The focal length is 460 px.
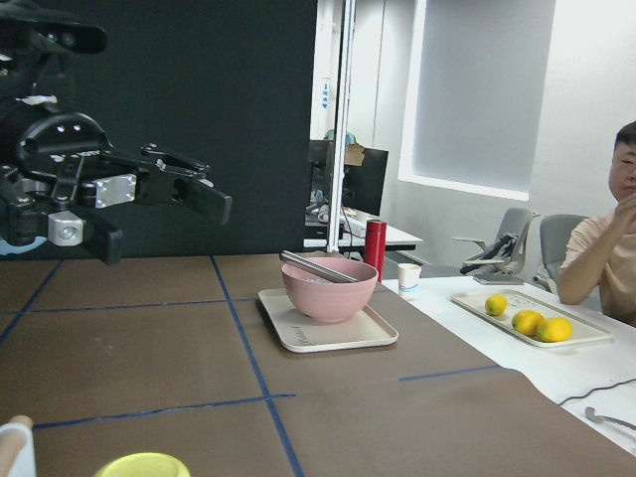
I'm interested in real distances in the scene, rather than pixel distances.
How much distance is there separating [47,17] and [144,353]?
1.895 feet

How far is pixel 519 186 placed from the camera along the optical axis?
11.018 feet

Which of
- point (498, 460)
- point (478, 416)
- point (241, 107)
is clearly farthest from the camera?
point (241, 107)

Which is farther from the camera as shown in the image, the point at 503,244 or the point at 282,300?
the point at 503,244

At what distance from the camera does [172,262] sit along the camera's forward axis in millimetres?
1290

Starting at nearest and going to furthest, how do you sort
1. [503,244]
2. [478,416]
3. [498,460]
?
[498,460] → [478,416] → [503,244]

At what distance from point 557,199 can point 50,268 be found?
2852mm

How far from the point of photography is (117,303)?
960 mm

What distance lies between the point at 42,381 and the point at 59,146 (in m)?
0.507

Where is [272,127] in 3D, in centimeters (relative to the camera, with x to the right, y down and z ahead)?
(-14.3, -33.6, 141.2)

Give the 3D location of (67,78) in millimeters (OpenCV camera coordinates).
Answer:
(-181, -114, 328)

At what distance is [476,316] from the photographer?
1.281m

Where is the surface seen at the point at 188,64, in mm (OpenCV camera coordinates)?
(-368, -487, 1293)

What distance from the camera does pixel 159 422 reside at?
0.574 meters

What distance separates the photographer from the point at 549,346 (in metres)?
1.094

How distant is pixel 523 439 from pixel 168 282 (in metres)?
0.831

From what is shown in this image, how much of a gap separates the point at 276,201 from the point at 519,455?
3.460 ft

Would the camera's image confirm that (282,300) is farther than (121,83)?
No

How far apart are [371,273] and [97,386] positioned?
53.2cm

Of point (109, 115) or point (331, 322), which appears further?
point (109, 115)

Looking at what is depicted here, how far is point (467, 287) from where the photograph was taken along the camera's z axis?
1.535 metres

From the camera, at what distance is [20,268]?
1.162m

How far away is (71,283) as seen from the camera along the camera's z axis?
107.1 cm
